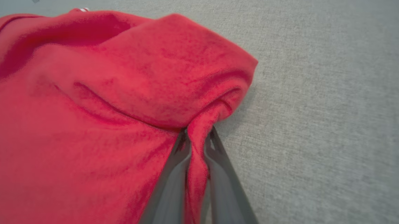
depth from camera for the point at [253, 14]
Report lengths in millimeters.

187

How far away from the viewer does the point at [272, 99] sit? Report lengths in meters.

0.121

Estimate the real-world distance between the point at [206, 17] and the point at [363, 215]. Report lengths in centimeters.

20.5

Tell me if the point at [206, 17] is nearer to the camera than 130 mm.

no

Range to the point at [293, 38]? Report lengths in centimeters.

15.5

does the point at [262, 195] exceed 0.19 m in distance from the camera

no

